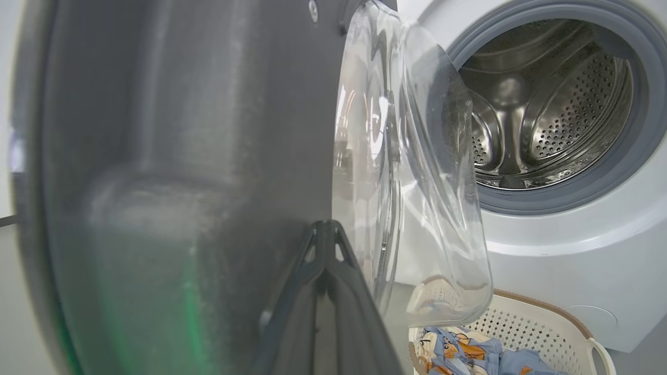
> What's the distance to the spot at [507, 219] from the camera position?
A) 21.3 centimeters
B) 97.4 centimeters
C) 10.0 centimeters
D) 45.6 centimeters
D) 45.6 centimeters
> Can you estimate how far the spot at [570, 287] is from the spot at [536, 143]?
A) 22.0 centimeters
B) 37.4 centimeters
B) 37.4 centimeters
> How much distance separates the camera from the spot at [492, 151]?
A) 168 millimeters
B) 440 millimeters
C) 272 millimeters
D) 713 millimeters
D) 713 millimeters
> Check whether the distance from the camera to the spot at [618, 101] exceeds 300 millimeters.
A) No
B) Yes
B) Yes
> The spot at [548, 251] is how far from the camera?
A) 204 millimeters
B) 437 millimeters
B) 437 millimeters
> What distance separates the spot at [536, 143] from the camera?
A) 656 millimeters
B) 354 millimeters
A) 656 millimeters
